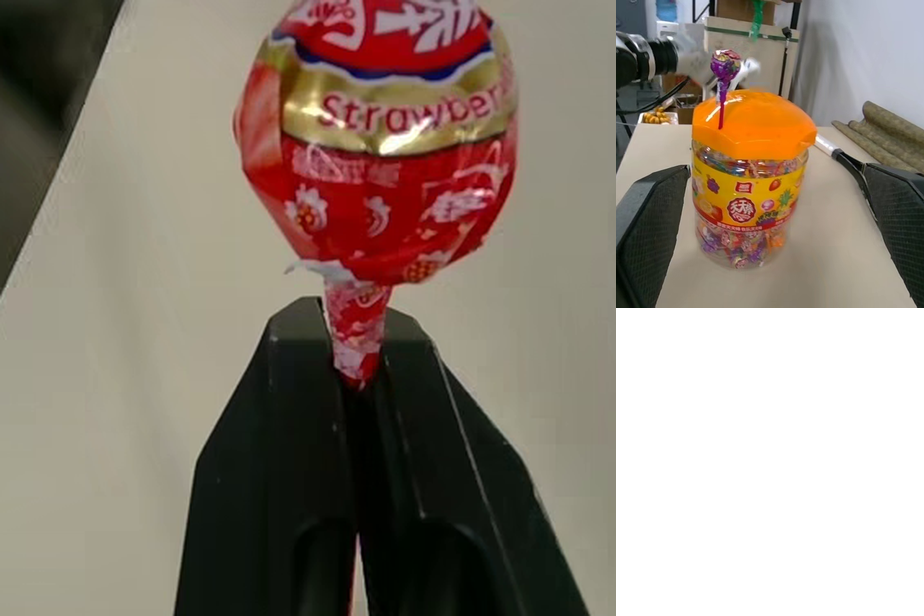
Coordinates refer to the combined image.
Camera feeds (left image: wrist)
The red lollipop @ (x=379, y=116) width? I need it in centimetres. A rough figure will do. 3 centimetres.
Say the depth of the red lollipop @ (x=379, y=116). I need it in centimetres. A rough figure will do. 6 centimetres.
